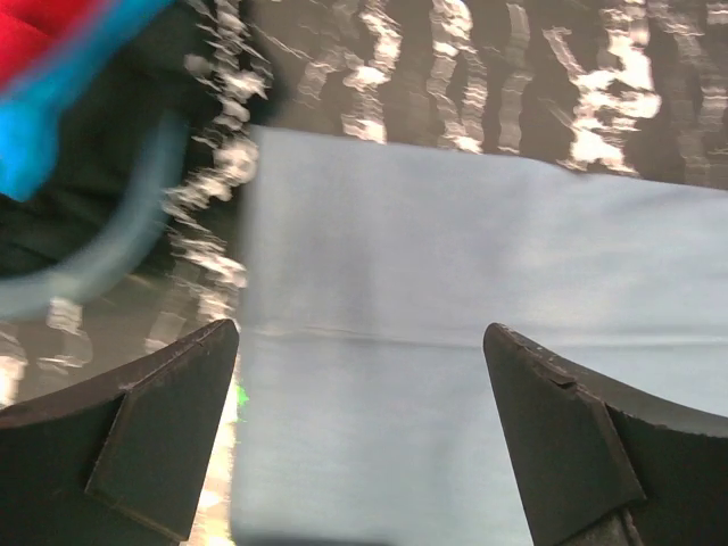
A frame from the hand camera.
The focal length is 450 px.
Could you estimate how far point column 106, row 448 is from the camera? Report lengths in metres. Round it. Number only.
0.08
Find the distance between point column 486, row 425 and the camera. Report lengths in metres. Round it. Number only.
0.29
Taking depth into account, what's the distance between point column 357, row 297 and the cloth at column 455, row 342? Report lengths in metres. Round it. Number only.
0.07
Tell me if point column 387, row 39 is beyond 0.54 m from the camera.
Nope.
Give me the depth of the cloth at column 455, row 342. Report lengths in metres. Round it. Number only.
0.29
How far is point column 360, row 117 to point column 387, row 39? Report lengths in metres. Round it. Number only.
0.06
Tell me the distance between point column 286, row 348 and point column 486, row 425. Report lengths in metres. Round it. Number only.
0.14
